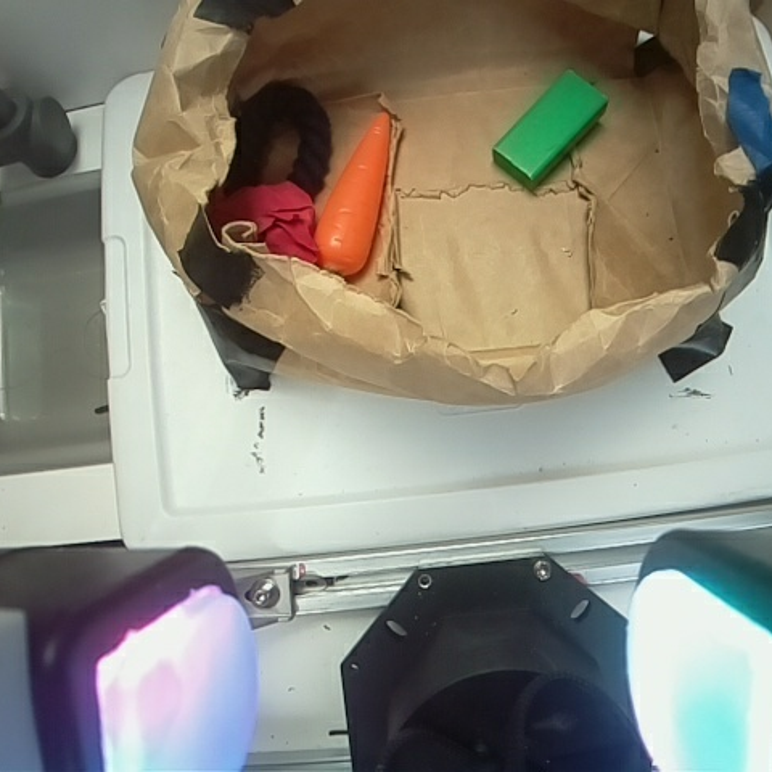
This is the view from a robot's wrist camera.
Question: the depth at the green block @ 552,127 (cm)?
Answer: 27.7 cm

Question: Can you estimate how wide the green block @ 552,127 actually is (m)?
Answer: 0.031 m

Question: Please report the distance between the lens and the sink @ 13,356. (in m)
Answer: 0.340 m

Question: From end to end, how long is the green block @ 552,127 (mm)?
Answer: 67 mm

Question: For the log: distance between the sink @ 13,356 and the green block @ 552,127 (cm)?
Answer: 36.8 cm

